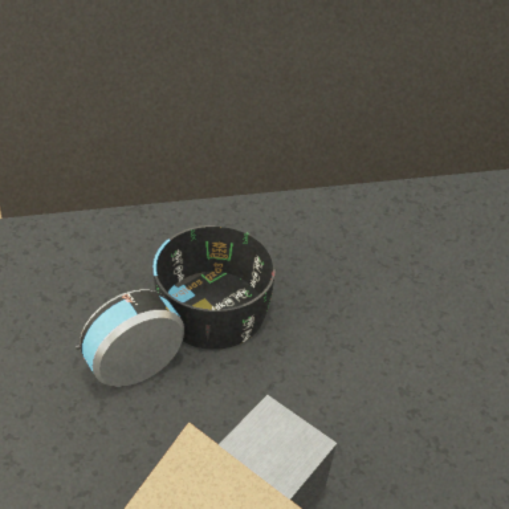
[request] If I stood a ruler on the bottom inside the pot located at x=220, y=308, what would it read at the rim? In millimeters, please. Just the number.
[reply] 57
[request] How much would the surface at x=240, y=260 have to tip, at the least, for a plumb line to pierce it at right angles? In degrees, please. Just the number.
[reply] 84
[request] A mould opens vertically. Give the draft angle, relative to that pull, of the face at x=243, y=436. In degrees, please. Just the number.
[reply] 90
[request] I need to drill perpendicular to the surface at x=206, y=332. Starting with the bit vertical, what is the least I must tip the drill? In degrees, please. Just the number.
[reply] 85
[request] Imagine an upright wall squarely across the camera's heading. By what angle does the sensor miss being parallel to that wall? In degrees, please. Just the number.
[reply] 44
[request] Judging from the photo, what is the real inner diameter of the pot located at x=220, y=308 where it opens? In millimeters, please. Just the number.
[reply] 106
